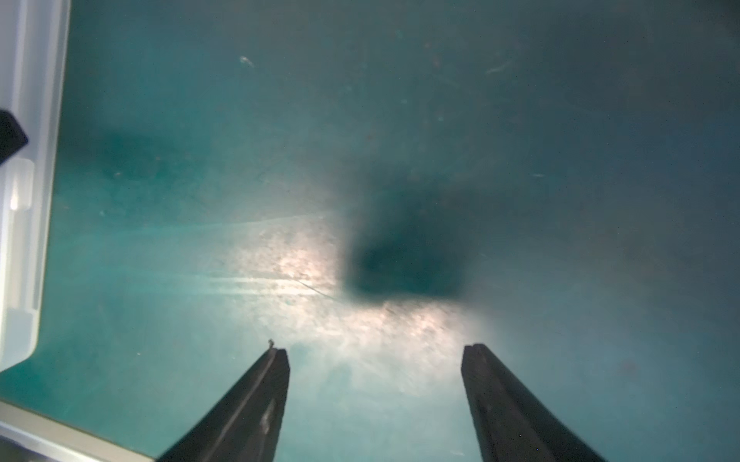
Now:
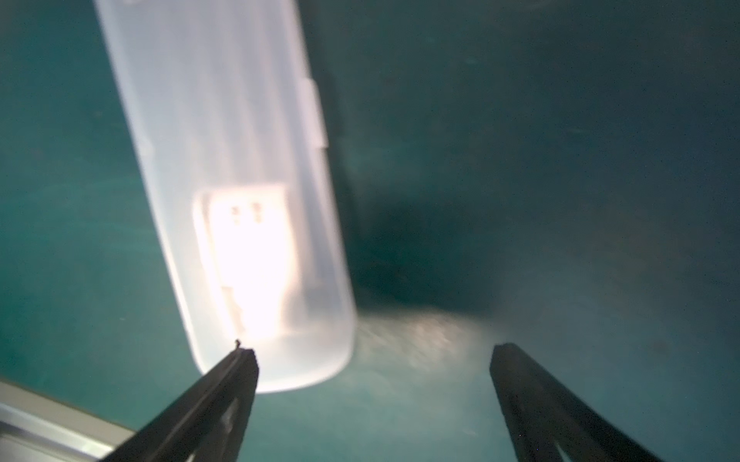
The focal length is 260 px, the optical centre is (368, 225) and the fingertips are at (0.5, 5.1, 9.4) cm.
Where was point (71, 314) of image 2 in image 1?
[93, 350]
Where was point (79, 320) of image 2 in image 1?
[100, 355]
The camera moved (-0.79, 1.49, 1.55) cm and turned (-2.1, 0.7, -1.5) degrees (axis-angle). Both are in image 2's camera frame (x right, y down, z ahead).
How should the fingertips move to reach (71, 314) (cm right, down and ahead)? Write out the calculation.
In image 1: (93, 350)
Lens distortion: small, but non-square pixels can throw off triangulation
Depth ≈ 13.7 cm
Right of the camera ≈ -15.7 cm
Down from the camera ≈ 4.4 cm
Offset = (right, down, depth) - fingertips = (-15.7, 4.4, 13.7) - (0.5, 5.1, 9.4) = (-16.2, -0.7, 4.3) cm
Between the fingers? no
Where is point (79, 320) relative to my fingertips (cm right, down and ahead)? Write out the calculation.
In image 1: (100, 355)
Lens distortion: small, but non-square pixels can throw off triangulation
Depth ≈ 13.7 cm
Right of the camera ≈ -15.3 cm
Down from the camera ≈ 4.7 cm
Offset = (right, down, depth) - fingertips = (-15.3, 4.7, 13.7) - (0.5, 5.1, 9.4) = (-15.8, -0.4, 4.3) cm
Between the fingers? no
